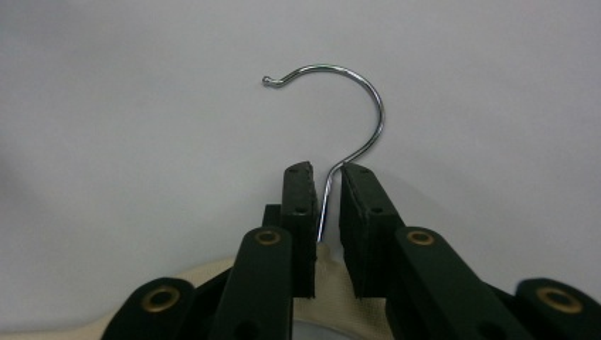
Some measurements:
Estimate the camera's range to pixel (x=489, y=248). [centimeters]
The z-distance from the camera to pixel (x=489, y=248) is 10.5 centimeters.
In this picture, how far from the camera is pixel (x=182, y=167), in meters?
Looking through the camera, pixel (x=182, y=167) is about 0.117 meters away.
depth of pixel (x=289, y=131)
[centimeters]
The distance from the camera to pixel (x=289, y=131) is 12.3 centimeters.
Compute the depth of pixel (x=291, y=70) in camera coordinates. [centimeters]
The camera sees pixel (x=291, y=70) at a depth of 13.5 centimeters.
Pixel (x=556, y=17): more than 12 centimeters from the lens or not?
Yes.
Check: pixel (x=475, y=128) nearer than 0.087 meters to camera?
No.
